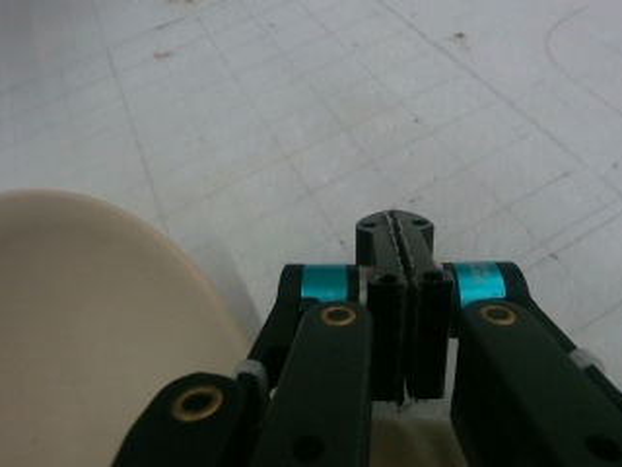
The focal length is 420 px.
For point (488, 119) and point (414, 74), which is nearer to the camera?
point (488, 119)

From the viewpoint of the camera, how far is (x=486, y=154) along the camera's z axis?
134 millimetres

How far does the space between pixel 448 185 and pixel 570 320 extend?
0.052 meters

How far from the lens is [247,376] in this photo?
0.212 ft

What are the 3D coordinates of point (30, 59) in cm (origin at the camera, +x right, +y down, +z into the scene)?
(-14.4, -9.0, 23.0)

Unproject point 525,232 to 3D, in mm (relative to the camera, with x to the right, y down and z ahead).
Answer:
(61, 0, 116)

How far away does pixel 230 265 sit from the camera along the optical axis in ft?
0.430

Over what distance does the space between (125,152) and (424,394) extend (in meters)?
0.147

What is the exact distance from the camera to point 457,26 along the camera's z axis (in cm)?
17.6

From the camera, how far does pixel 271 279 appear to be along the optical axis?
0.125 metres

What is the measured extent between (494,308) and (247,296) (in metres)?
0.075

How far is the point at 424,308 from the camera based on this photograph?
72 mm

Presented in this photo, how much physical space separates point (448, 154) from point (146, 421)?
117mm

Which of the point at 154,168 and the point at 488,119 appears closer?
the point at 488,119

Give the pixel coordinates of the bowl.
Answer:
[63, 322]

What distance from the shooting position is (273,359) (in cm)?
7.1

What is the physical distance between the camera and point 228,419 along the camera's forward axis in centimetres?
5.3

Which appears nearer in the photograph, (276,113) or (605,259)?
(605,259)
